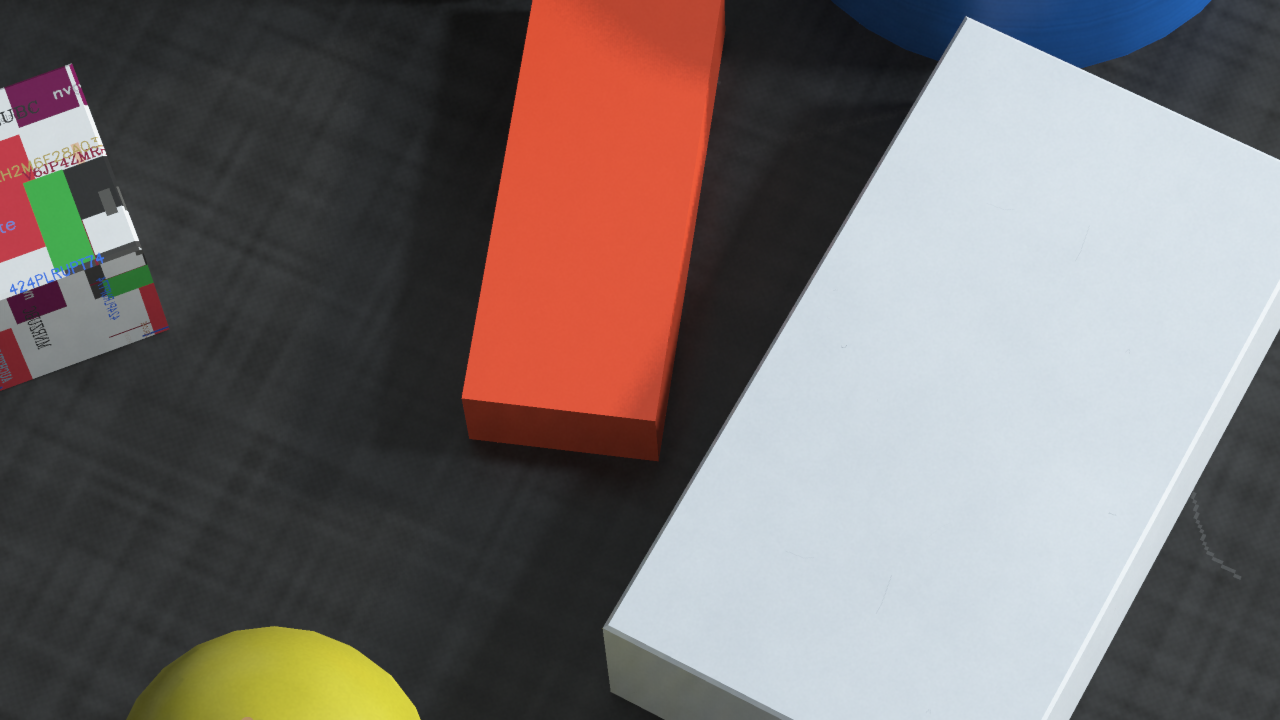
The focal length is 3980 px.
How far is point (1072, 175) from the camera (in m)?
0.799
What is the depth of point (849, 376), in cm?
78.2
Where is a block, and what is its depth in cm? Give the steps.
Position in the image: (594, 226)
Opposite edges: (496, 203), (693, 234)
Span in the image = √((693 - 496)² + (234 - 203)²) = 199 px
Actual span ≈ 4.1 cm
Depth = focal length × actual span / span in the image = 3980 × 4.1 / 199 = 82.0 cm
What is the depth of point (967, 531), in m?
0.767
